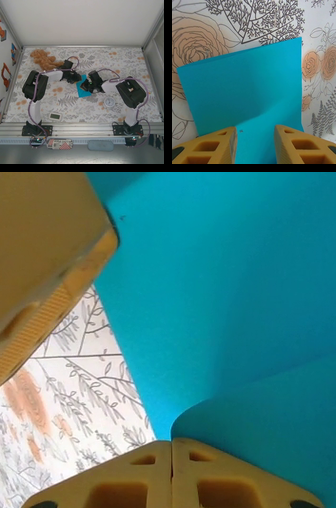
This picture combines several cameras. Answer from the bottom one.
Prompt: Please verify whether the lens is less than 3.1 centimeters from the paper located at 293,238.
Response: no

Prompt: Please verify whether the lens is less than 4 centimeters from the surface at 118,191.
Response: no

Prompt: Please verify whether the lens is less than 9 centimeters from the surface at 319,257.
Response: yes

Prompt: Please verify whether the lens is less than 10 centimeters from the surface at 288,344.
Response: yes

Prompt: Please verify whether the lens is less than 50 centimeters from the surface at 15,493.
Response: yes

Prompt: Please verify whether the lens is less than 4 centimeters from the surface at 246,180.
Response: no

